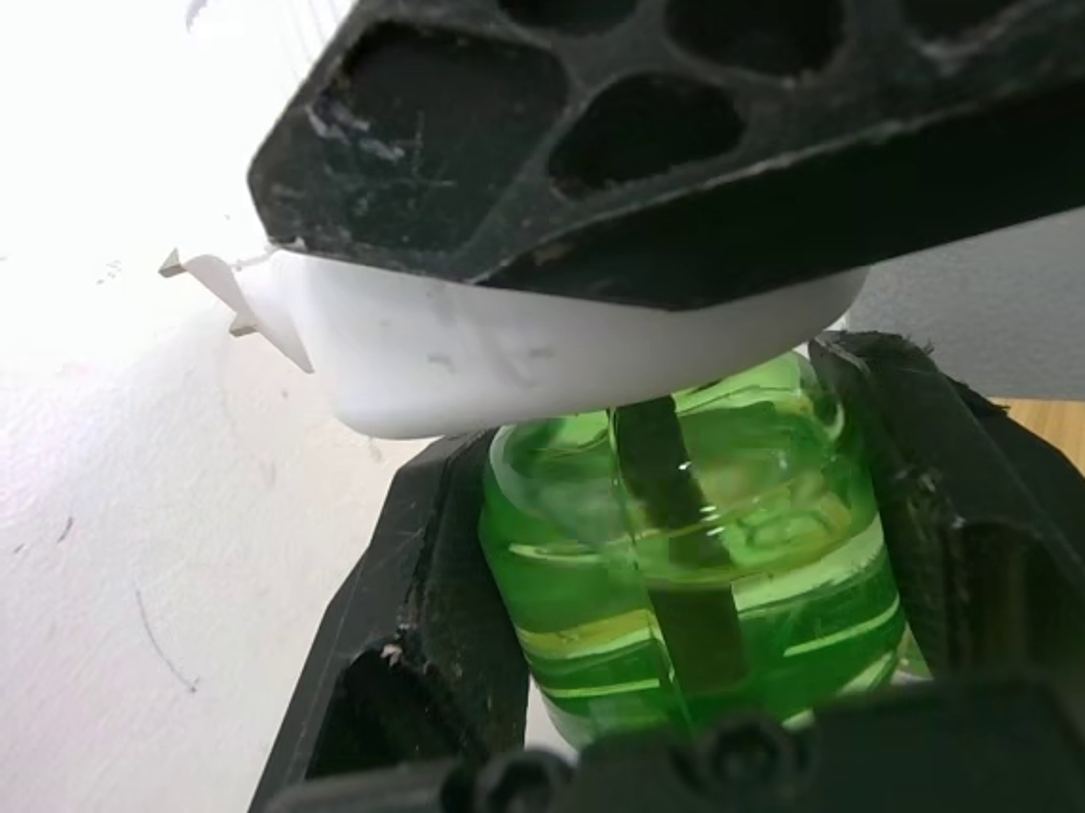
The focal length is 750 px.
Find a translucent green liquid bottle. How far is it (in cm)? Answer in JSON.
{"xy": [686, 551], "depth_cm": 6.8}
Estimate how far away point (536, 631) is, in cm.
7.4
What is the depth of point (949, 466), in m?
0.06
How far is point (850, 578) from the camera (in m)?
0.07
